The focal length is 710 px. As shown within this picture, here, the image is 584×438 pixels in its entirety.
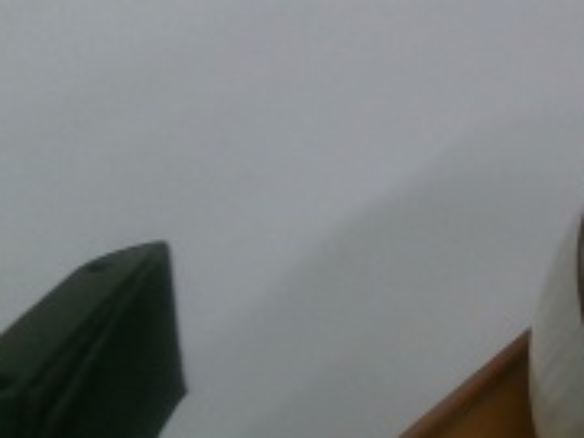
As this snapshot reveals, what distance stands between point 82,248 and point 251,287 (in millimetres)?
42

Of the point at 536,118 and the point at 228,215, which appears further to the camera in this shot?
the point at 536,118

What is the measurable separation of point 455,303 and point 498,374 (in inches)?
1.08

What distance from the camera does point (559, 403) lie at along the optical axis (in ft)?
0.376

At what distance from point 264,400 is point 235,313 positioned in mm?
23

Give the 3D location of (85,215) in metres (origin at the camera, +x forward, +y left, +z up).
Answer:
(0.185, 0.051, 0.001)

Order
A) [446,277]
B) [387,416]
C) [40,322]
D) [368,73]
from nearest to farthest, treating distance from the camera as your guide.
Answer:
[40,322]
[387,416]
[446,277]
[368,73]

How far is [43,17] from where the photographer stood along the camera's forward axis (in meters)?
0.221

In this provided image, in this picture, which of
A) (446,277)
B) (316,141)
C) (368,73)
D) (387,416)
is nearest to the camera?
(387,416)

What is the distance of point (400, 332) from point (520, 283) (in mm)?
40

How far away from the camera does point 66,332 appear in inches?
2.95

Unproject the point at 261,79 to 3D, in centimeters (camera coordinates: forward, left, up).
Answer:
(22.1, 0.9, 4.3)

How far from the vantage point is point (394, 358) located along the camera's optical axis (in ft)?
0.568

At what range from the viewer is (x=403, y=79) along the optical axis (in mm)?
231

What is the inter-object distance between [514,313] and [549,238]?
0.030 meters

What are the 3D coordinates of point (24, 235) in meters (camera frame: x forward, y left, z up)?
(0.179, 0.064, -0.004)

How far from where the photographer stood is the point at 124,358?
0.083 metres

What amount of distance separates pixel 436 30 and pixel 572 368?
6.52 inches

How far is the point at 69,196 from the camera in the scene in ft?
0.614

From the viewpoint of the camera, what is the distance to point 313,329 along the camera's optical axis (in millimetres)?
175

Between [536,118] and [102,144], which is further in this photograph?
[536,118]

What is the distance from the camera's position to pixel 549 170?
217 mm

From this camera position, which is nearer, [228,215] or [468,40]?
[228,215]
